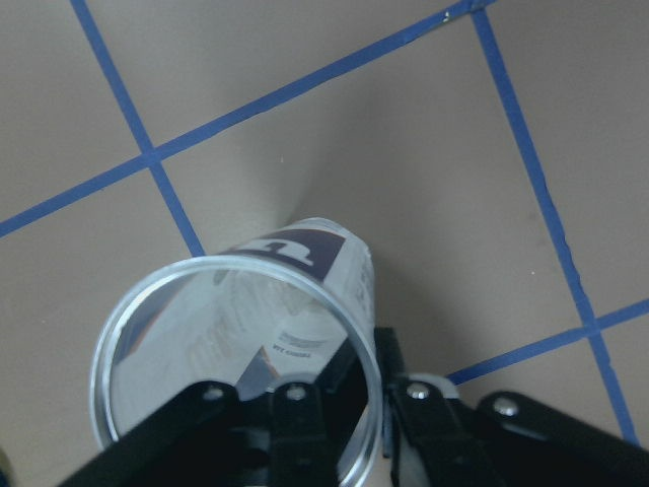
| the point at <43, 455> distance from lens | 15.1 inches |
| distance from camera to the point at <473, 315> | 13.5 inches |
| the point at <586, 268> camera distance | 13.0 inches |
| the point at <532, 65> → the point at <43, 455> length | 18.6 inches |
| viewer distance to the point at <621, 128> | 12.4 inches |
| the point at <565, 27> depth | 12.1 inches |
